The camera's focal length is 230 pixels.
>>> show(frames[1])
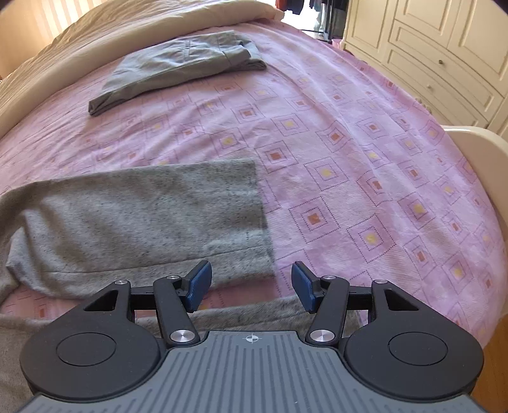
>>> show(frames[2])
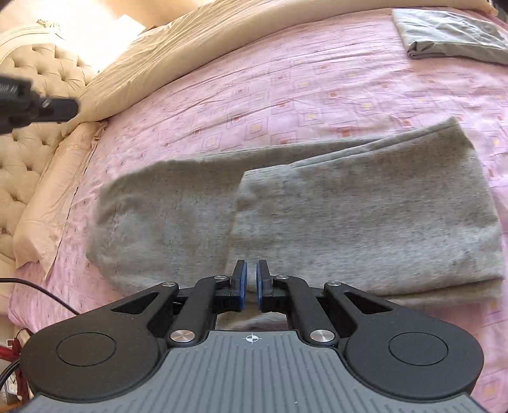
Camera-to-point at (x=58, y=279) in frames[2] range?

It's 46 cm away.

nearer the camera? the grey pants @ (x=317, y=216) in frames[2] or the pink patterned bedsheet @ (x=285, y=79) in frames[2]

It's the grey pants.

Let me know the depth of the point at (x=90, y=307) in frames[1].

Estimated at 7 cm.

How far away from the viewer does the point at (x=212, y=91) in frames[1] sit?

Approximately 33 cm.

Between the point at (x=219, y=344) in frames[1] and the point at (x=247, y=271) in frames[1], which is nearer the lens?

Should be the point at (x=219, y=344) in frames[1].

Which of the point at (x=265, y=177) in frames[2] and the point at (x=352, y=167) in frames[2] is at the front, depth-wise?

Pretty sure it's the point at (x=352, y=167) in frames[2].

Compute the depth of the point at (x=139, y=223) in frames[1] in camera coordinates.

Its depth is about 22 cm.

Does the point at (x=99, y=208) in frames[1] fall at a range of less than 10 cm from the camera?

No.

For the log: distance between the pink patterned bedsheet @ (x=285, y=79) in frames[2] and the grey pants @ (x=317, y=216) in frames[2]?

Somewhere around 28 cm.

